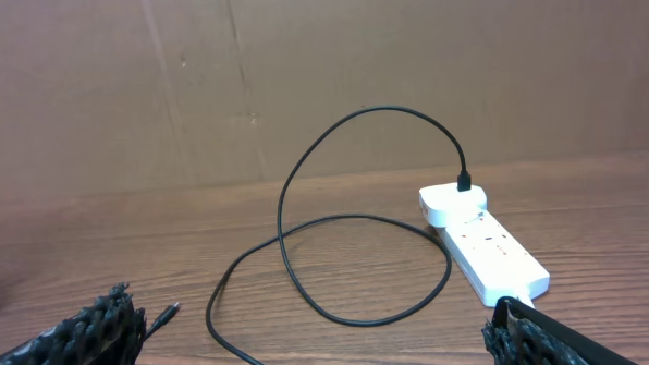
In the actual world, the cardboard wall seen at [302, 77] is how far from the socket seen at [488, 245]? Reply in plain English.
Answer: Best guess: 15.0 in.
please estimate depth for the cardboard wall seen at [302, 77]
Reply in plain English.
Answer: About 22.8 in.
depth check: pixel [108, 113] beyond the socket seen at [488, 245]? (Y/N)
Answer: Y
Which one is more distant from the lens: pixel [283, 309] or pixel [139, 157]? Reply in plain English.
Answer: My answer is pixel [139, 157].
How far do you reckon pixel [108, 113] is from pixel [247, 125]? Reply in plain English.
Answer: Looks like 10.2 in.
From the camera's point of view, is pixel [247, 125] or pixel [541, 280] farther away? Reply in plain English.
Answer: pixel [247, 125]
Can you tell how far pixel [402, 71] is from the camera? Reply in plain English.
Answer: About 22.1 in from the camera.
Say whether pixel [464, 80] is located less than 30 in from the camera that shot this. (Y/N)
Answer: Y
